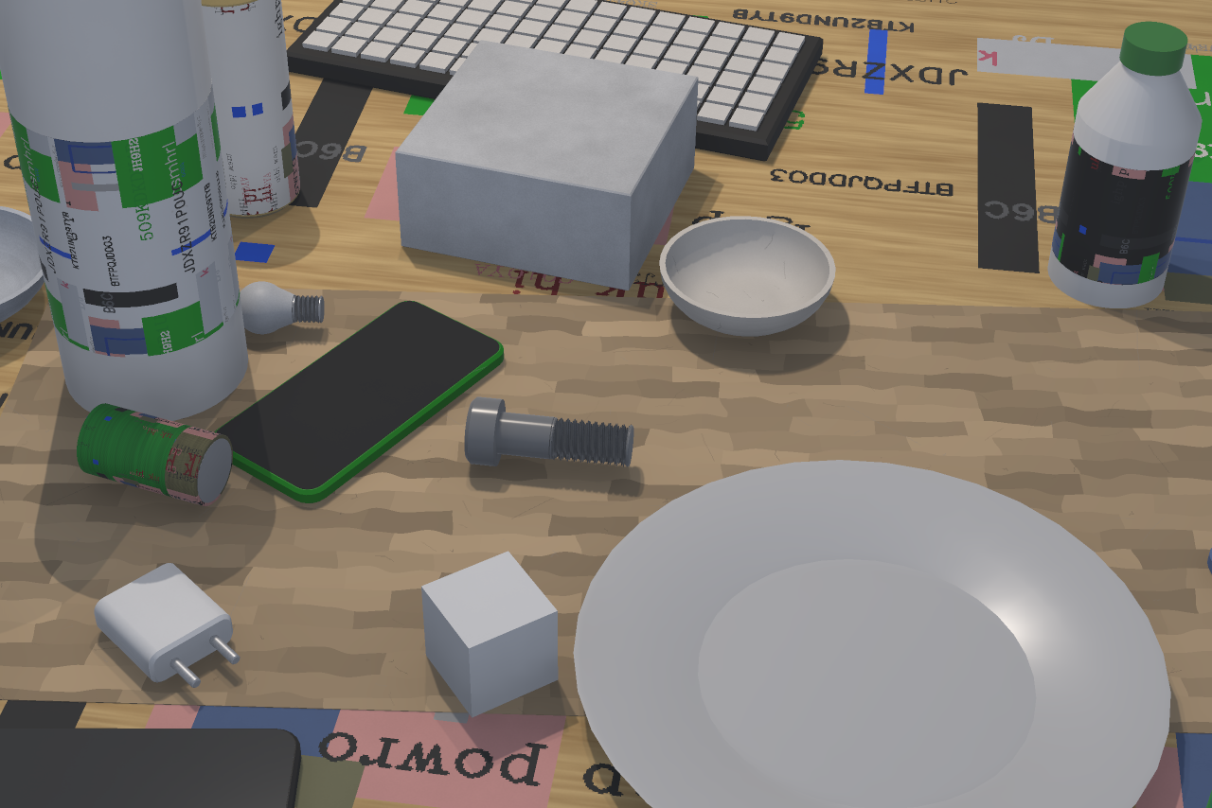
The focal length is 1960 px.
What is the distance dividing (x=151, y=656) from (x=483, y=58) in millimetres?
428

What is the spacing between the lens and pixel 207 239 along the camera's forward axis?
0.887 metres

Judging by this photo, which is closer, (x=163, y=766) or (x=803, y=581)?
(x=163, y=766)

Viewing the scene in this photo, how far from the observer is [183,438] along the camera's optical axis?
868 mm

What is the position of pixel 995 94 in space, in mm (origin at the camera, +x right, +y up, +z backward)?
(233, 185, -1173)

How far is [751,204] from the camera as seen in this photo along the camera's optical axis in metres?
1.078

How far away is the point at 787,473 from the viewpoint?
879mm

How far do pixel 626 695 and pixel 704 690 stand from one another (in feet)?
0.116

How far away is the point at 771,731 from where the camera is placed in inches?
30.63

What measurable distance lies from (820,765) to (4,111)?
0.656 metres

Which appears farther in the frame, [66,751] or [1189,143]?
[1189,143]

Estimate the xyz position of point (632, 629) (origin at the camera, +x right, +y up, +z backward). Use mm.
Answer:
(11, -93, -809)

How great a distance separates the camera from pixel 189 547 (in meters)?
0.862

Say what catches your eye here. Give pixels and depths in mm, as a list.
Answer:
- bottle (1127, 174): 957 mm
- keyboard (446, 31): 1196 mm

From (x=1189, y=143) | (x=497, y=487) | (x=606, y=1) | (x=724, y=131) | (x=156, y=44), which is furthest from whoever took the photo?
(x=606, y=1)

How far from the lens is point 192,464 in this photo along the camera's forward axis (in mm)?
861

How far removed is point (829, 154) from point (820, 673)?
0.406 m

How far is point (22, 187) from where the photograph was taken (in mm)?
1083
